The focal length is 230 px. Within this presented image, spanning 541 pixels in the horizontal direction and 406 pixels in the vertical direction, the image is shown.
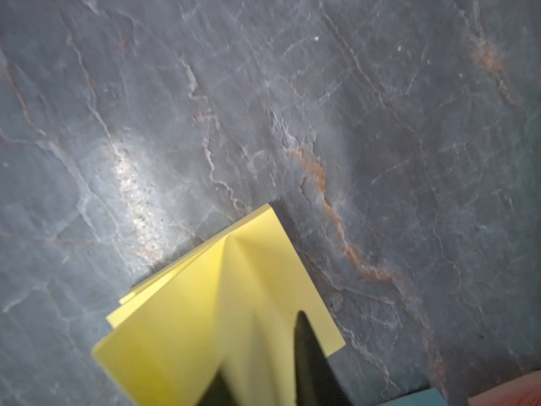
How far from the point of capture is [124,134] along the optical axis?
0.10 meters

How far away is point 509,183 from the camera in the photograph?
0.398ft

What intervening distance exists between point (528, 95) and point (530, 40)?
0.02m

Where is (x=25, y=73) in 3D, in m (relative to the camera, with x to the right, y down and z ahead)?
(-0.098, -0.048, 0.090)

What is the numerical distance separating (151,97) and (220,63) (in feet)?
0.11

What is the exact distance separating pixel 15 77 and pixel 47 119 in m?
0.02

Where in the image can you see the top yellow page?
[255, 271]

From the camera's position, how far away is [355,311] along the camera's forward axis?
126 mm

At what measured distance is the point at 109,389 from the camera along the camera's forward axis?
0.390 ft

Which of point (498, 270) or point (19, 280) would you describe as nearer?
point (19, 280)

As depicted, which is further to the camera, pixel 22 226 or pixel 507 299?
pixel 507 299

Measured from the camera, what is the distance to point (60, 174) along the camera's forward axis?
0.10 meters

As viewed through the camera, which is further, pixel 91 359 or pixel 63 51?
pixel 91 359

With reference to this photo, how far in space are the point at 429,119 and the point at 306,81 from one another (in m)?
0.06

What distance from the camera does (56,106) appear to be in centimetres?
9.3

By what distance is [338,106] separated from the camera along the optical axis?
4.12 inches

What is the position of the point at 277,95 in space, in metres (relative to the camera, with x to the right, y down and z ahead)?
(0.003, -0.045, 0.101)

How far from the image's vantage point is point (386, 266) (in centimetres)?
12.3
